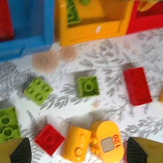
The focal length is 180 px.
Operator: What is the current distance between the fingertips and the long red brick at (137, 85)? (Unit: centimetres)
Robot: I estimate 24.9 cm.
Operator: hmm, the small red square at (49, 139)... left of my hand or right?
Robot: Left, that's it.
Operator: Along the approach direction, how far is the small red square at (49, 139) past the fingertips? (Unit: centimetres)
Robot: Looks like 12.4 cm.
